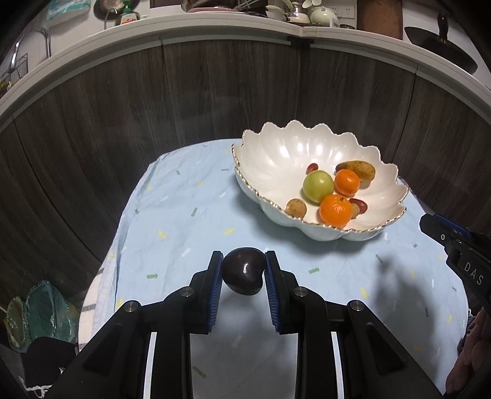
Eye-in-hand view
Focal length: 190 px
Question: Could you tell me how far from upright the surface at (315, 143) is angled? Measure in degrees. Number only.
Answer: 41

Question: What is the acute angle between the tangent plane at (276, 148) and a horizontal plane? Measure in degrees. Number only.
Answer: 50

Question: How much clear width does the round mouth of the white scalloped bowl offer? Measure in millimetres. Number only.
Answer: 275

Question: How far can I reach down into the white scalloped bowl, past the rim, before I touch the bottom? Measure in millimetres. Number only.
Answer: 64

